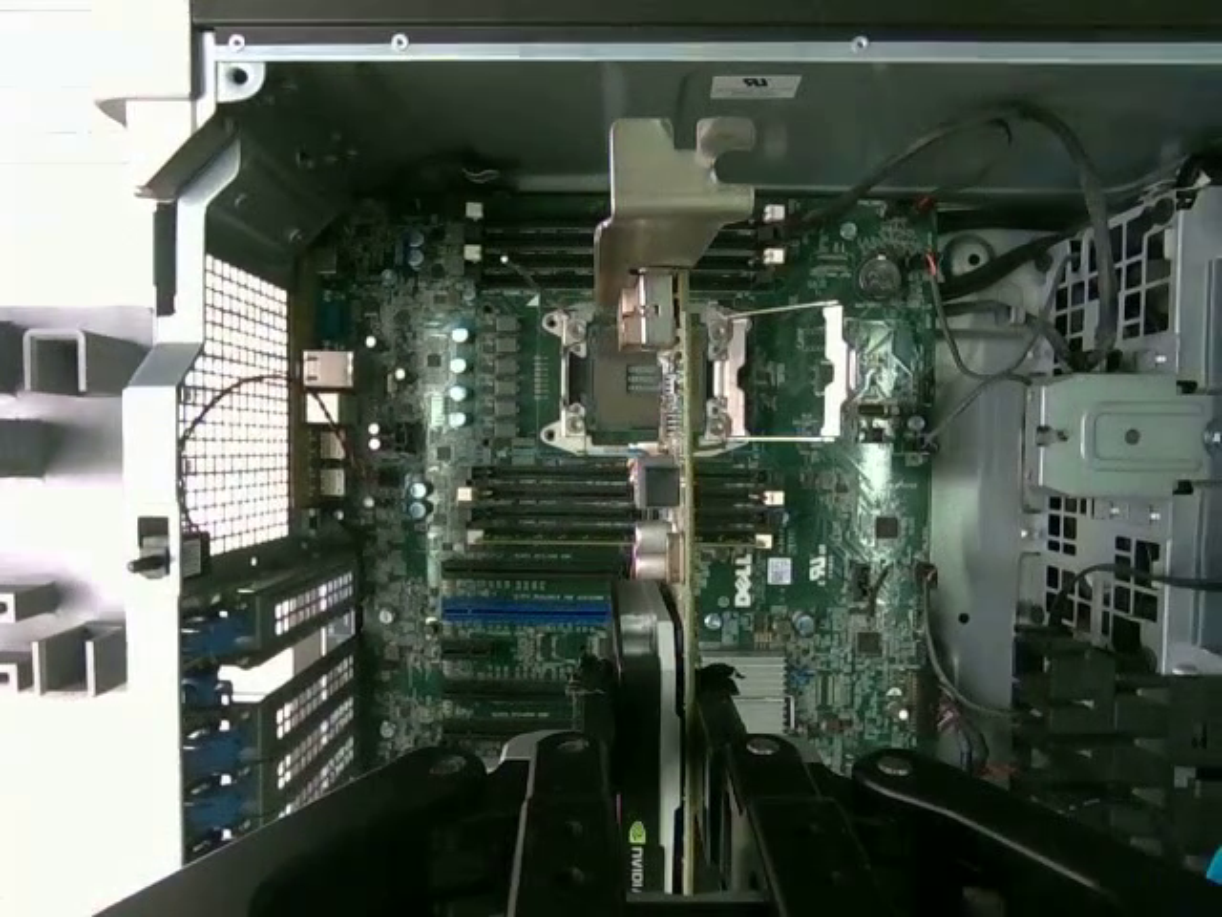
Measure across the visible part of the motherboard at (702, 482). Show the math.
Physical span ≈ 30.4 cm
Edges: (310, 476), (928, 486)
Span in the image = √((928 − 310)² + (486 − 476)²) = 618 px
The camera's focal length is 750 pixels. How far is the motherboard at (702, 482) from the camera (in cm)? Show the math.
Depth = focal length × physical span / span in the image = 750 × 30.4 / 618 = 36.9 cm
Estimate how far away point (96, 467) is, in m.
0.397
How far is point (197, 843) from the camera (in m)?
0.258
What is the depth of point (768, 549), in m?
0.373
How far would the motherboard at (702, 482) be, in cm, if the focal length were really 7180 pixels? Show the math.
Depth = focal length × physical span / span in the image = 7180 × 30.4 / 618 = 353.2 cm
